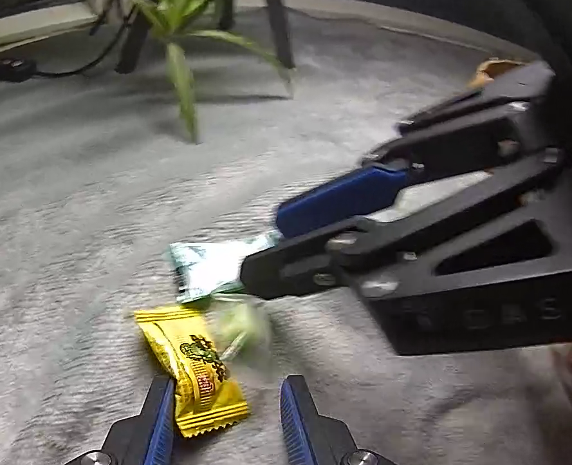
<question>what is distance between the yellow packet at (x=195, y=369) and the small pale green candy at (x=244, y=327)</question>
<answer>My estimate is 2.7cm.</answer>
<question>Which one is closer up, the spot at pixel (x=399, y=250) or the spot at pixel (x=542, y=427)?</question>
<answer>The closer one is the spot at pixel (x=399, y=250).</answer>
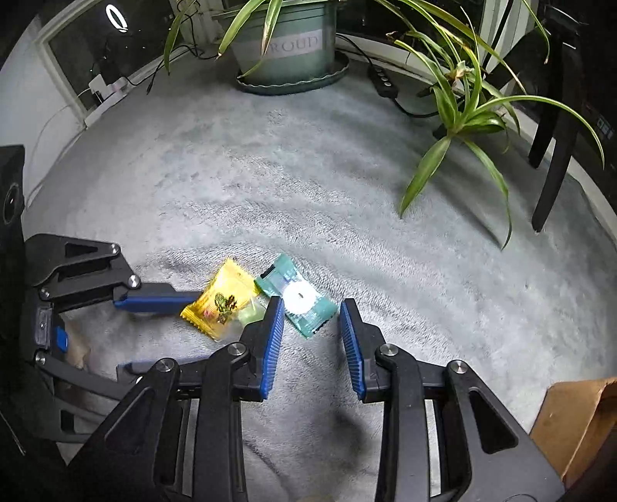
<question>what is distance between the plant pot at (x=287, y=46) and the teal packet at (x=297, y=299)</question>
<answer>My estimate is 23.5cm.</answer>
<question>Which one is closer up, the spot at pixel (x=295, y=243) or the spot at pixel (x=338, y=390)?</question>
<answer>The closer one is the spot at pixel (x=338, y=390).</answer>
